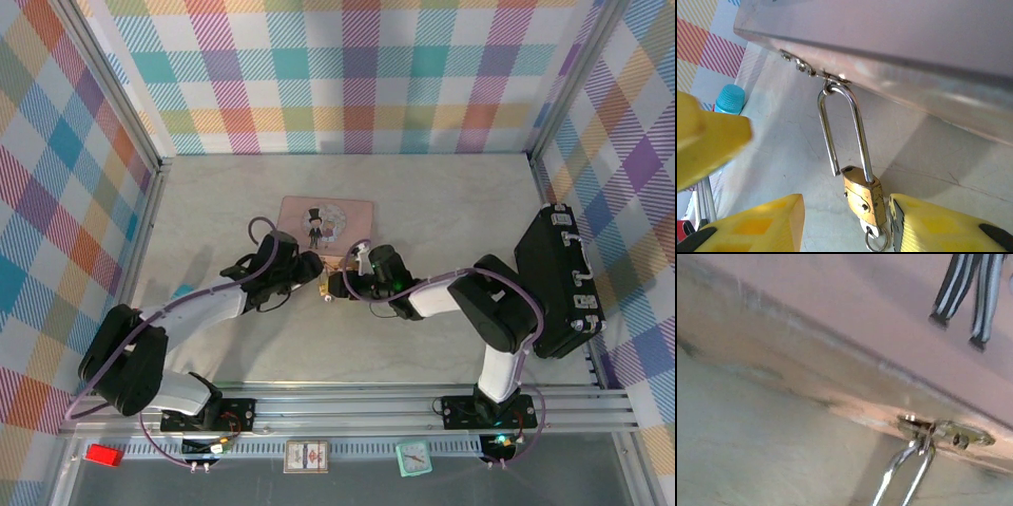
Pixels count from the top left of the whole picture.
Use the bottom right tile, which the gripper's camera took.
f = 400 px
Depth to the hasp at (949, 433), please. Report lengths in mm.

125 millimetres

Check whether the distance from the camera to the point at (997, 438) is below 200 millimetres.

yes

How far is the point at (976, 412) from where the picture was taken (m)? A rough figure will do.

0.11 metres

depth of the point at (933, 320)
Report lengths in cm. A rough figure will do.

10 centimetres

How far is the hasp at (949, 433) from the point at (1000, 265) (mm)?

53 millimetres

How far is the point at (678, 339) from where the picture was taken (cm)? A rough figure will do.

13 centimetres

